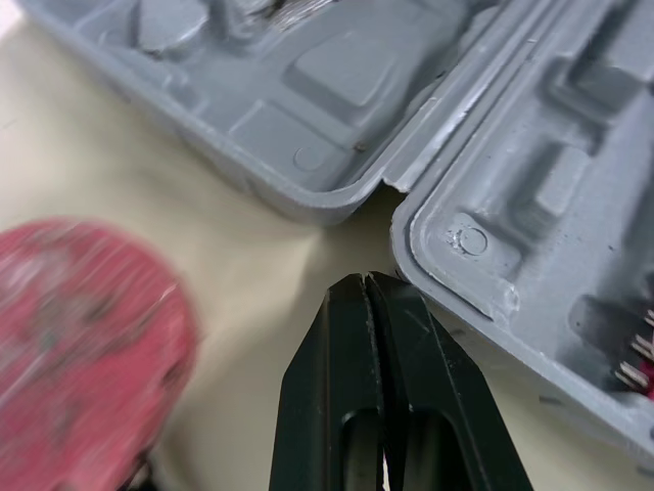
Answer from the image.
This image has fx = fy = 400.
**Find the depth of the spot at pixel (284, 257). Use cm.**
Close to 10.8 cm.

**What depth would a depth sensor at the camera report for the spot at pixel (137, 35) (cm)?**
It's 13.2 cm away.

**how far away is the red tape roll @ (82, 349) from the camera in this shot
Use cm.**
I'd say 8.3 cm.

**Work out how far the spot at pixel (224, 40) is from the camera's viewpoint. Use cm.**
I'd estimate 13.7 cm.

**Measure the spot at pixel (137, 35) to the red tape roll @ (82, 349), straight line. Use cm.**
The distance is about 10.4 cm.

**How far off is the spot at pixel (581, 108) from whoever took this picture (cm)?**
Maybe 11.8 cm.

